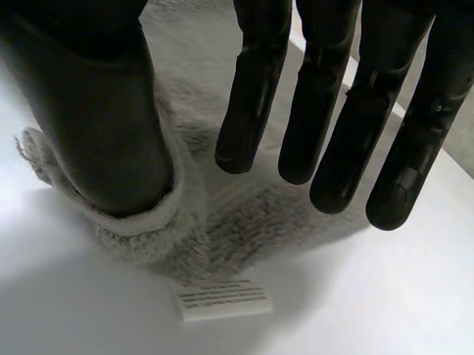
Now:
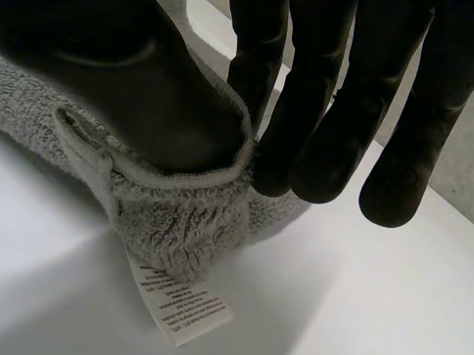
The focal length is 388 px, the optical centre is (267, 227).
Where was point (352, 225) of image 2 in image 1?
[419, 240]
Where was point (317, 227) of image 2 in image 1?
[386, 240]
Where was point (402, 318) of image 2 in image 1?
[467, 347]
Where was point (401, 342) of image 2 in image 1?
out of view
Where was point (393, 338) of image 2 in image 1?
out of view
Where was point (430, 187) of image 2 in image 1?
out of view
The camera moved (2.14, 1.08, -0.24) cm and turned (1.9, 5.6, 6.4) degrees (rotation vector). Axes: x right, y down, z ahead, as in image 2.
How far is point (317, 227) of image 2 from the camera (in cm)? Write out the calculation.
Match in image 1: (386, 240)
Lens distortion: small
With the camera's turn undone = (386, 240) rotated by (-1.9, -5.6, -6.4) degrees = (347, 241)
Disparity in x = 347 − 317 = 30 px
Pixels from centre = 347 − 267 = 80 px
Depth = (focal length × move right − pixels from centre × move ahead) ÷ disparity = (388 × 2.14 − 80 × (-0.24)) ÷ 30 = (830.32 − (-19.2)) ÷ 30 = 849.52 ÷ 30 = 28.3 cm
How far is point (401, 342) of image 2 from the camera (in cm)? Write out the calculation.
Match in image 1: out of view, so can't triangulate
Depth ≈ 23.3 cm
